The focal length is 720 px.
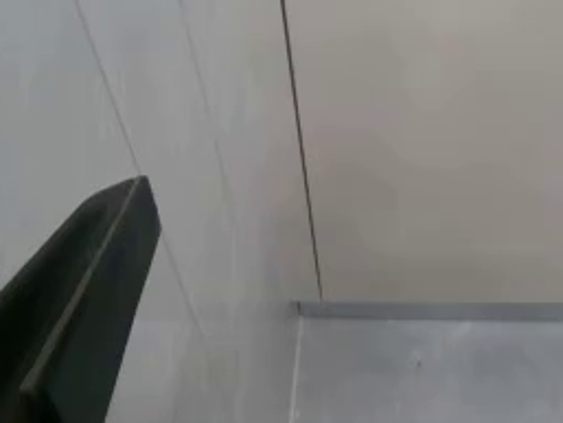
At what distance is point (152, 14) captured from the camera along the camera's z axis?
33.2cm

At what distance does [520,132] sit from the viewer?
525mm

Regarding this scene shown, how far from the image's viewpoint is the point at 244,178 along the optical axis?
50.3 cm

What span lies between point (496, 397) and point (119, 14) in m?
0.598

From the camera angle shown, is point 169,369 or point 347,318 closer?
point 169,369

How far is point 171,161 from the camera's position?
363 millimetres

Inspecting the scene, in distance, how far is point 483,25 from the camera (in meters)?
0.456

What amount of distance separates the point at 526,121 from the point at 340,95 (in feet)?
0.464

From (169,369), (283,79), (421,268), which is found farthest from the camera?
(421,268)

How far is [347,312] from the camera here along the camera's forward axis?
81.2cm

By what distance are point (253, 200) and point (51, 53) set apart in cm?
29.3

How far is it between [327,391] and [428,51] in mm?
418

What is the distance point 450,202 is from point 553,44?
16.9 centimetres

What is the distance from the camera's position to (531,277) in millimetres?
660

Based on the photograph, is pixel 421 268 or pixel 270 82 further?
pixel 421 268

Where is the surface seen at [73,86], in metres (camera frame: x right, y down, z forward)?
(-0.074, -0.045, 0.267)

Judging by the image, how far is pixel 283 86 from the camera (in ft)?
1.663

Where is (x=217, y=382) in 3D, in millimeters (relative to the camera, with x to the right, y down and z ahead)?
(-40, 109, 460)

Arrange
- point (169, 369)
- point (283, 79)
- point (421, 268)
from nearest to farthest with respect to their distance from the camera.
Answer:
point (169, 369), point (283, 79), point (421, 268)

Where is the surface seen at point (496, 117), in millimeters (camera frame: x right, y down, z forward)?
(160, -70, 516)

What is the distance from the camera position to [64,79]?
260 mm

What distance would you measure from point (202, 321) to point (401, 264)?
28.5 centimetres
